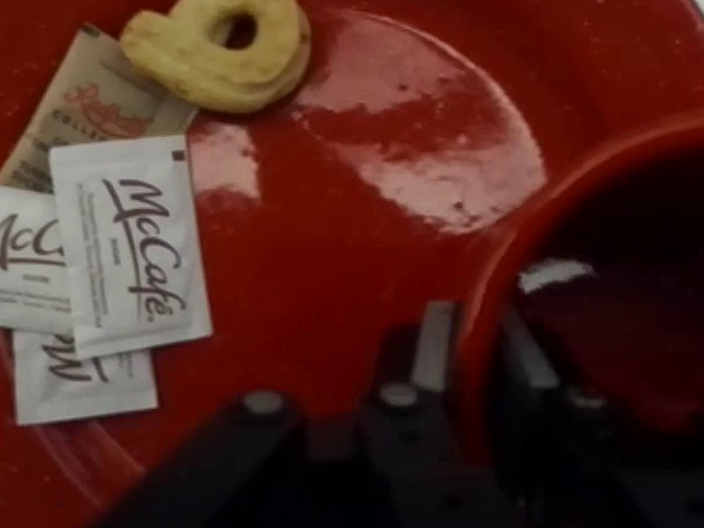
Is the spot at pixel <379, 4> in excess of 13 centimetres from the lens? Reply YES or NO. YES
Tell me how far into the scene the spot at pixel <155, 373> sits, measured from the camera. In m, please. It's roughly 0.271 metres from the lens.
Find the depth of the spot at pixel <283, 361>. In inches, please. Maybe 10.8 inches.
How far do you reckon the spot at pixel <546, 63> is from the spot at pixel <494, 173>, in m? Around 0.036 metres.
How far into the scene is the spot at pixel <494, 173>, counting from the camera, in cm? 27.6 centimetres or so.
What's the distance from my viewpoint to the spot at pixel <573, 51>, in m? It's roughly 0.261 metres from the lens.
